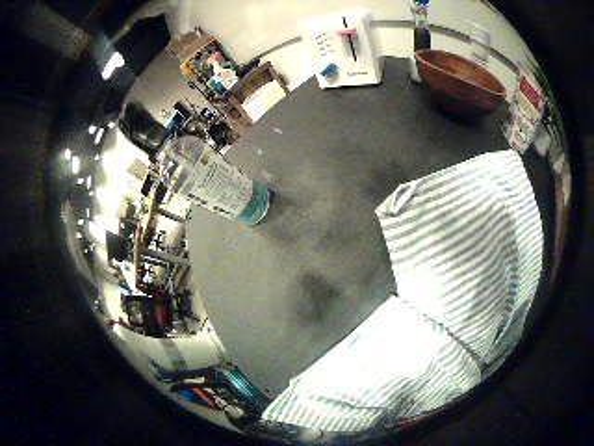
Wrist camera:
Query: Estimate how far from the lens the surface at (264, 223) is. Answer in a sentence.
Result: Seen from the camera, the surface at (264, 223) lies at a depth of 20.9 cm.
Query: Less than 20 cm between the lens and the surface at (234, 203)? True or false?
Result: True.
Query: Which has more distance from the camera: the surface at (299, 194) or the surface at (307, 285)? Answer in a sentence.
Result: Of the pair the surface at (307, 285) and the surface at (299, 194), the one farther out is the surface at (299, 194).
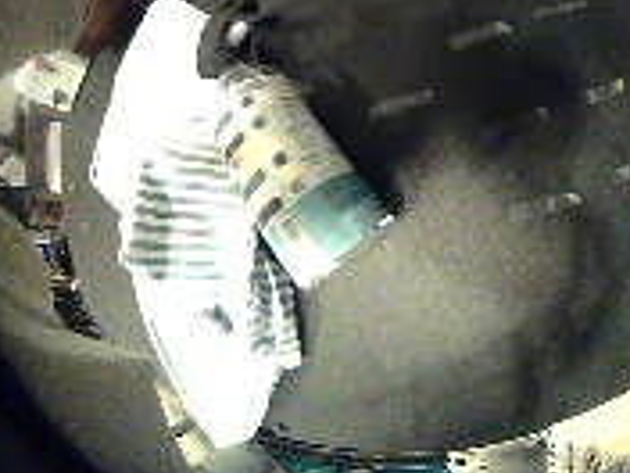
Query: Estimate how far from the lens the surface at (209, 209) is. Answer in a sentence.
Result: Seen from the camera, the surface at (209, 209) lies at a depth of 22.9 cm.
Query: Less than 30 cm between the lens and the surface at (467, 252)? True or false?
Result: True.
Query: Which has more distance from the camera: the surface at (377, 94) or the surface at (377, 288)? Answer in a sentence.
Result: Of the pair the surface at (377, 288) and the surface at (377, 94), the one farther out is the surface at (377, 288).
